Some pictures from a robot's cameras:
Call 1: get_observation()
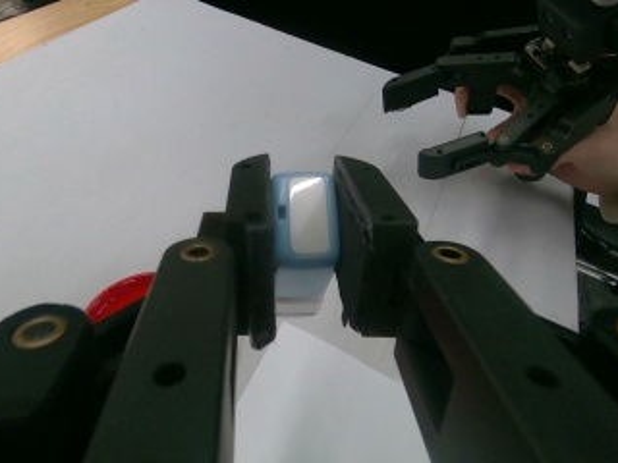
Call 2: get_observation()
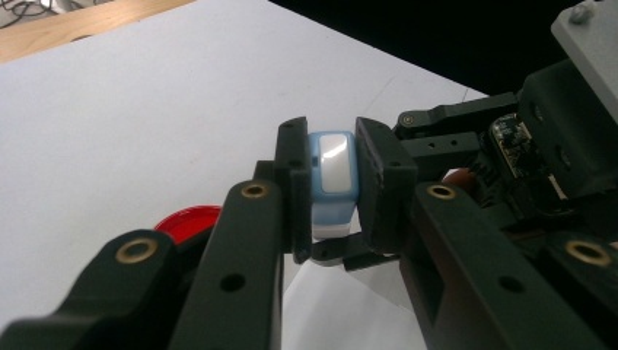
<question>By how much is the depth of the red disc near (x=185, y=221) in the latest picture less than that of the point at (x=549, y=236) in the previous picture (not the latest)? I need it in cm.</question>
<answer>13.4 centimetres</answer>
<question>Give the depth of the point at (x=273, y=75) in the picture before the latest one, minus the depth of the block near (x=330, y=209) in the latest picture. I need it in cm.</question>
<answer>31.1 centimetres</answer>
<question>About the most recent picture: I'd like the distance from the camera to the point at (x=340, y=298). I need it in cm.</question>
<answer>Approx. 20.5 centimetres</answer>
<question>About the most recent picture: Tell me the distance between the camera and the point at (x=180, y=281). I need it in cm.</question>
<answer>Approx. 6.7 centimetres</answer>
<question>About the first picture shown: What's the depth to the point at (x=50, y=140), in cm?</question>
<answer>Approx. 29.3 centimetres</answer>
